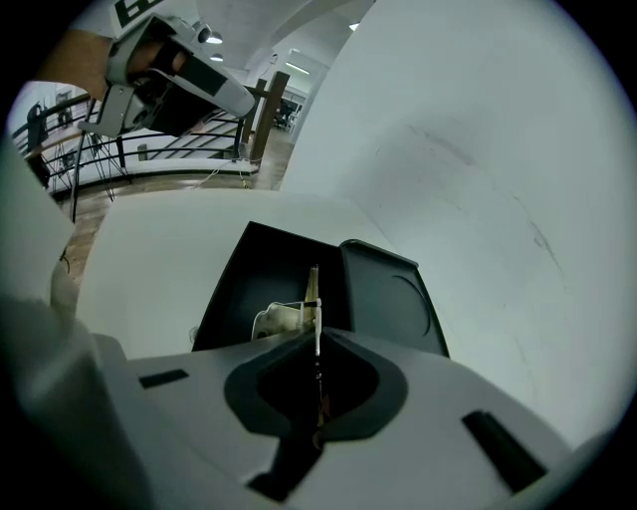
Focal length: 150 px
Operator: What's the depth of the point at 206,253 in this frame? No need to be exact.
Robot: about 170 mm
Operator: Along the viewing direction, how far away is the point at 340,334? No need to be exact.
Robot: about 95 mm
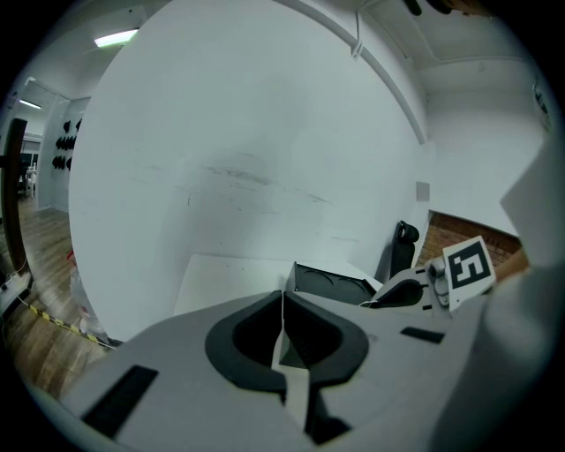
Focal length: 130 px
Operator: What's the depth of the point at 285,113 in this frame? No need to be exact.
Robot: about 388 mm
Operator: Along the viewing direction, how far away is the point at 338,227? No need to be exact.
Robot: about 633 mm
